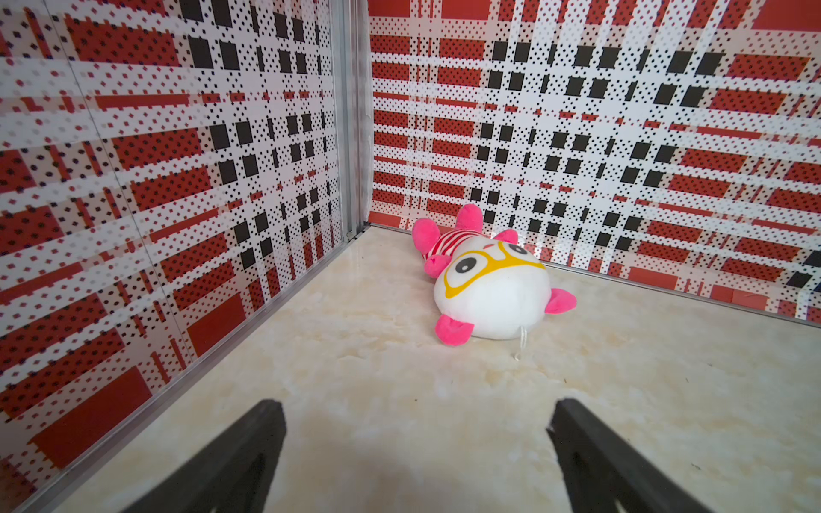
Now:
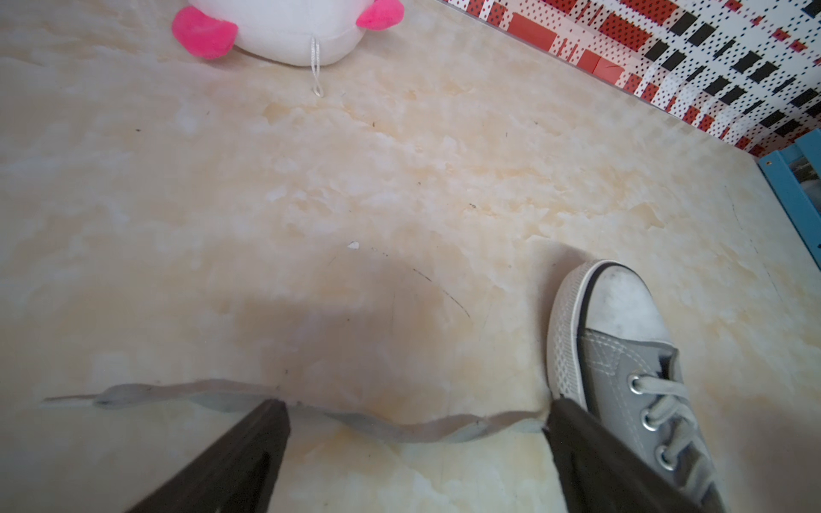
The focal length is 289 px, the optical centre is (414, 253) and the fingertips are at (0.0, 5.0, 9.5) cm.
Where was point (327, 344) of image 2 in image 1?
out of view
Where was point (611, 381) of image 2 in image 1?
out of view
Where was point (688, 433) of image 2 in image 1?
out of view
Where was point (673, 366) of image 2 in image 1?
out of view
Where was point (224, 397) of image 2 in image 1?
out of view
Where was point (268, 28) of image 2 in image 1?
[493, 324]
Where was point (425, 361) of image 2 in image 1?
out of view
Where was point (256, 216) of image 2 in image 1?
[507, 477]
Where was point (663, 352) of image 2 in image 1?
out of view
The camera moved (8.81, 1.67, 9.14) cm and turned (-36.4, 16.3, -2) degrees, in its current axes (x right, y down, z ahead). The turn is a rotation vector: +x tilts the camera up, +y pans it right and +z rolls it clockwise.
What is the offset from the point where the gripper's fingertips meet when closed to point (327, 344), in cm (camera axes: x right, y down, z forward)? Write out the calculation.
Same point in image 1: out of view, so can't triangulate
Depth by eye ≈ 15.7 cm
Right of the camera ≈ -4.7 cm
Down from the camera ≈ 4.6 cm
From the fingertips = (right, down, depth) − fingertips = (-4.7, 4.6, 15.7) − (0.0, 5.0, 9.5) = (-4.7, -0.4, 6.2) cm
Between the fingers? no
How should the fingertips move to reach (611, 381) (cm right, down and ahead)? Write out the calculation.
Same point in image 1: out of view, so can't triangulate
Depth by eye ≈ 15.7 cm
Right of the camera ≈ 10.7 cm
Down from the camera ≈ 6.5 cm
From the fingertips = (right, down, depth) − fingertips = (10.7, 6.5, 15.7) − (0.0, 5.0, 9.5) = (10.7, 1.5, 6.2) cm
Between the fingers? no
